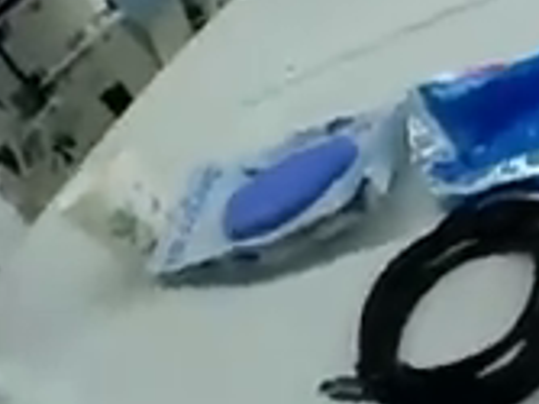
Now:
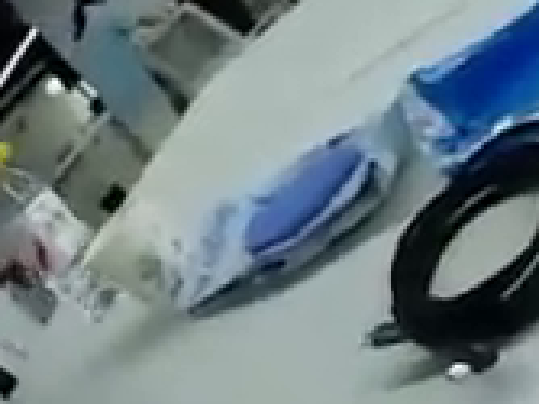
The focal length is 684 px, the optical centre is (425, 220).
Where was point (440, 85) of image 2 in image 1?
[450, 104]
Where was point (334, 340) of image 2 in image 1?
[297, 361]
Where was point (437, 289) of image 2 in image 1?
[406, 352]
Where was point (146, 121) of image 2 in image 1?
[161, 24]
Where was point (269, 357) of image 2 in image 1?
[231, 356]
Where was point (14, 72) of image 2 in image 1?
out of view
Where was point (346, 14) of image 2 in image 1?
out of view
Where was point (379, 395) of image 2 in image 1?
out of view
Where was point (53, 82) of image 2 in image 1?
out of view
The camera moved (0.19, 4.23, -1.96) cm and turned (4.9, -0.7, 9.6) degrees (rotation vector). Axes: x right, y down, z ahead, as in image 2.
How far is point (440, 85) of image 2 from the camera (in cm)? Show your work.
Match in image 1: (450, 104)
Lens distortion: small
Without the rotation = (450, 104) rotated by (-4.9, 0.7, -9.6) degrees = (443, 160)
Shift in y = 160 − 85 = 75 px
Pixels from centre = 160 − 220 = -60 px
Depth = (focal length × move down − pixels from centre × move ahead) ÷ shift = (684 × 4.23 − (-60) × (-1.96)) ÷ 75 = (2893.32 − 117.6) ÷ 75 = 2775.72 ÷ 75 = 37.0 cm
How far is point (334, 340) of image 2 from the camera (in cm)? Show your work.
Match in image 1: (297, 361)
Lens distortion: small
Without the rotation = (297, 361) rotated by (-4.9, 0.7, -9.6) degrees = (334, 442)
Shift in y = 442 − 340 = 102 px
Pixels from centre = 442 − 220 = 222 px
Depth = (focal length × move down − pixels from centre × move ahead) ÷ shift = (684 × 4.23 − 222 × (-1.96)) ÷ 102 = (2893.32 − (-435.12)) ÷ 102 = 3328.44 ÷ 102 = 32.6 cm
